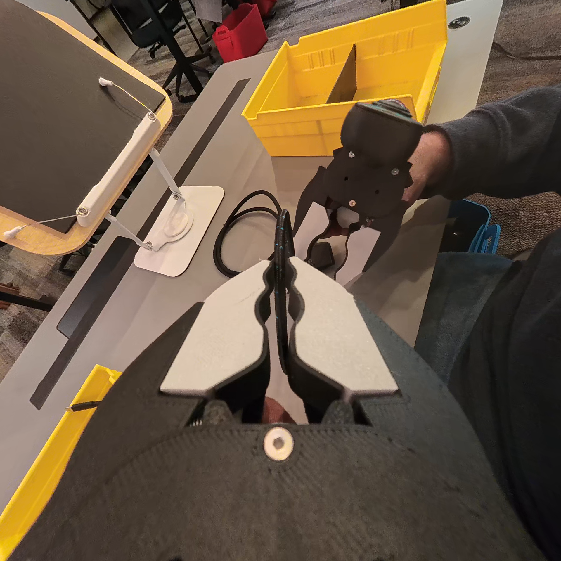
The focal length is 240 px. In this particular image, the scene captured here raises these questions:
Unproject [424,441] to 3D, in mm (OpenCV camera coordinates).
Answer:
(32, 36, 53)

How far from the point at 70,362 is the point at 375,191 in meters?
0.626

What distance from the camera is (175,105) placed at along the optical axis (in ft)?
8.323

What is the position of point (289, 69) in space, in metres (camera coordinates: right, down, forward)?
(0.018, -0.451, 0.503)

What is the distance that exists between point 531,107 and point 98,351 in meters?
0.714

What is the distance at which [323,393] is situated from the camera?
6.7 cm

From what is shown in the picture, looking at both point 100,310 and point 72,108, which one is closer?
point 72,108

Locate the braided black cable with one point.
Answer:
[280,291]

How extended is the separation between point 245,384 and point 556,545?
0.875 feet

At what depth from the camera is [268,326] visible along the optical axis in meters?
0.356

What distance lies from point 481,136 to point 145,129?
445 mm

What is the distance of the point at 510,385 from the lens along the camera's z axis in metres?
0.197

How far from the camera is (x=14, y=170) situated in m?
0.317

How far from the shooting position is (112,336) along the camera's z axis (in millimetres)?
465

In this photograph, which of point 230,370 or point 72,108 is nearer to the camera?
point 230,370

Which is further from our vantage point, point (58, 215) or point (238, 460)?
point (58, 215)

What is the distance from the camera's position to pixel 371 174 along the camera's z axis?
0.688ft

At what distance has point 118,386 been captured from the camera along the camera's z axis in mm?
64
